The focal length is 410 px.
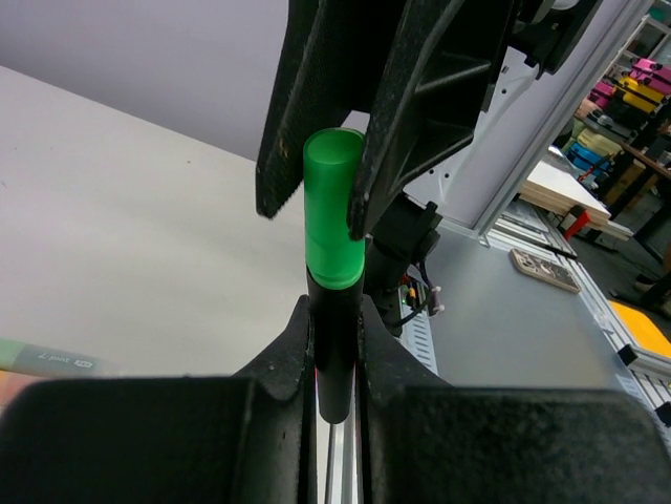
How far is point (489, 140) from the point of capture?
0.765 meters

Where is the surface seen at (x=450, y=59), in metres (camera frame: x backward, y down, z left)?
(-0.124, -0.059, -0.033)

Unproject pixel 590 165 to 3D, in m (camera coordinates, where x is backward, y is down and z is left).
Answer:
(-4.005, -0.863, -2.449)

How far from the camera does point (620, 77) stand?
414.5cm

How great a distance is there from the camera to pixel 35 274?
39.7cm

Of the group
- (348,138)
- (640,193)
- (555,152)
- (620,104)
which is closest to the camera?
(348,138)

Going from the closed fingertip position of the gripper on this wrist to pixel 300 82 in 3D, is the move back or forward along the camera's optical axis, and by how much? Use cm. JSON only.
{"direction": "back", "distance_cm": 5.6}

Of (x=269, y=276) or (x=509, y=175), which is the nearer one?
(x=269, y=276)

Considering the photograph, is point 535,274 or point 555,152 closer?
point 535,274

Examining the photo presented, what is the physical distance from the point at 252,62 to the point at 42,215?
16.80 inches

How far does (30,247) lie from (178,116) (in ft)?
1.426

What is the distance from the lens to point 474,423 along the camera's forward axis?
32 mm

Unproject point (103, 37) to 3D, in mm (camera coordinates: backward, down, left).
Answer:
(-700, -372, 410)

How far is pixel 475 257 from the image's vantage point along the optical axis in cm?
78.7

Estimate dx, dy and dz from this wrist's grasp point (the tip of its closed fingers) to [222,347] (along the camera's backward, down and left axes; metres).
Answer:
(-0.268, 0.076, 0.119)

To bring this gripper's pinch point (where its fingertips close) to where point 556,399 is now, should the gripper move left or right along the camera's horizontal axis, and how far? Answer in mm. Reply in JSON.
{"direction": "right", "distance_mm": 19}

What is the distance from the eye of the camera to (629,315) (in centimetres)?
177.0

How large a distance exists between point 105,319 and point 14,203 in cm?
19.9

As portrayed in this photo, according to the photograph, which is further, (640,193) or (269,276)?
(640,193)

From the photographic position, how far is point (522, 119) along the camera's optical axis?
0.740m

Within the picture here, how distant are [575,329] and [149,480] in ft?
2.678

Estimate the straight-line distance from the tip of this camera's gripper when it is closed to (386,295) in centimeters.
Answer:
41.0

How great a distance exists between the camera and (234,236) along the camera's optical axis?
56.3 cm

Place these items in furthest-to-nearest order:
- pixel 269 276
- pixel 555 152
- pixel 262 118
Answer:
pixel 555 152 > pixel 262 118 > pixel 269 276

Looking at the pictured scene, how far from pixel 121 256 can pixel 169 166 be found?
22.6 cm

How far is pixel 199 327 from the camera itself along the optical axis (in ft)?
1.394

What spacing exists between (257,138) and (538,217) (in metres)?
0.757
